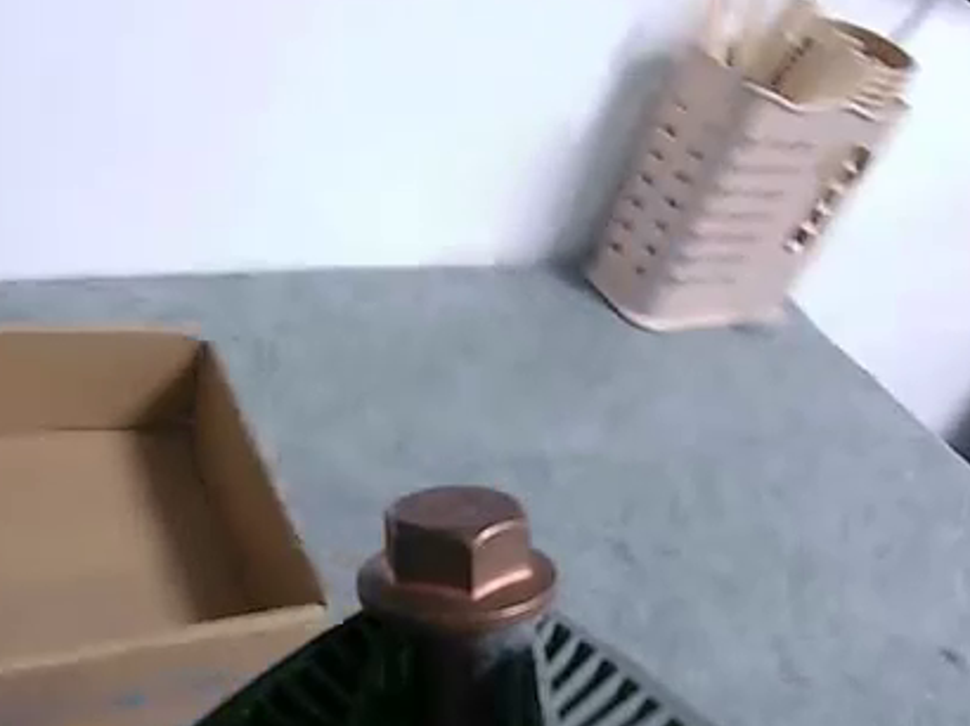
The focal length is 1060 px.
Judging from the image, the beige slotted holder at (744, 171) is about 218 mm long.
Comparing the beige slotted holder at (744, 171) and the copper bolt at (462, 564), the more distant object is the beige slotted holder.
